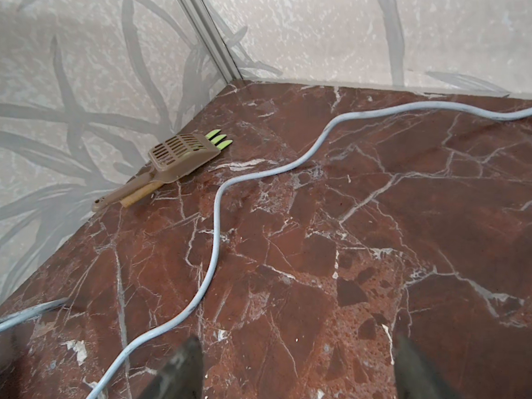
Which answer, right or left, is the mistaken side of the gripper where the brown scoop at column 172, row 166 sits in the camera view? Right.
If the hand sits mid-frame, which side of it, left or right, has more room to spare because of the brown scoop at column 172, row 166? Right.
